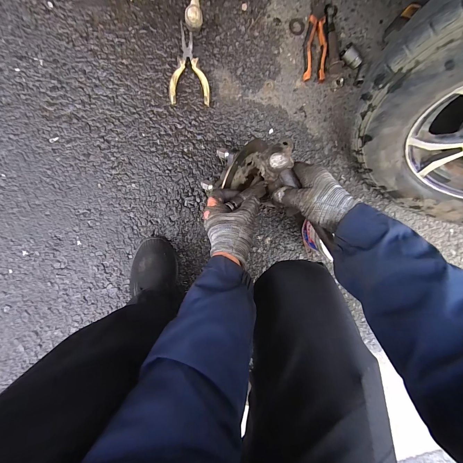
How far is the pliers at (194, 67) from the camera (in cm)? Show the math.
Edge pixels: (181, 22), (209, 106)
Real span across the line of sight ≈ 18.5 cm
Span in the image = √((209 − 181)² + (106 − 22)²) = 89 px
Focal length ≈ 250 px
Depth = focal length × real span / span in the image = 250 × 18.5 / 89 = 52.0 cm
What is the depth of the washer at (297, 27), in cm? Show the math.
Edge pixels: (297, 17), (297, 35)
Real span across the line of sight ≈ 4.0 cm
Span in the image = 35 − 17 = 18 px
Depth = focal length × real span / span in the image = 250 × 4.0 / 18 = 55.6 cm
